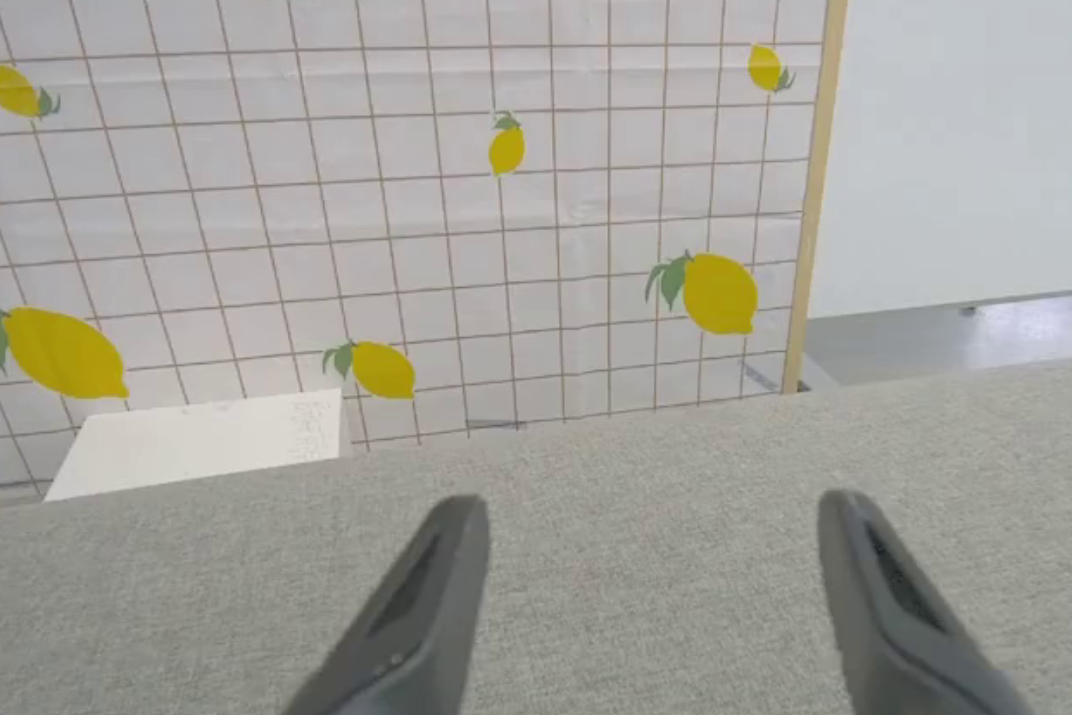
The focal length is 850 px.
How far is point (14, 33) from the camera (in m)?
0.575
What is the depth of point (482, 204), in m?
0.725
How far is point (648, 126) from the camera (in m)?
0.726
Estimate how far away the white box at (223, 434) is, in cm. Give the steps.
True span ≈ 22.4 cm
Endpoints: (64, 459), (342, 416)
Span in the image = √((342 − 64)² + (459 − 416)²) = 281 px
Distance = focal length × true span / span in the image = 850 × 22.4 / 281 = 67.8 cm
